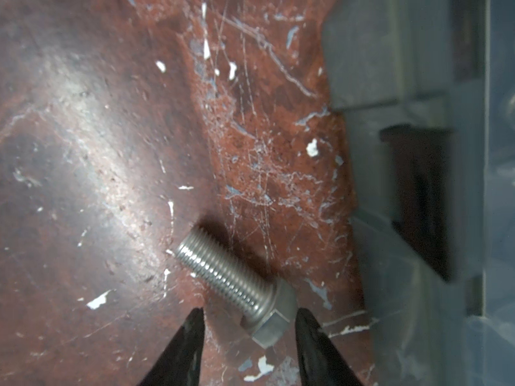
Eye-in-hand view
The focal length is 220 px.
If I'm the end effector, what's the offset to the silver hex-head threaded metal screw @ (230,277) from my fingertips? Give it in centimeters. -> left by 0.5 cm / up by 2.2 cm / forward by 0.0 cm
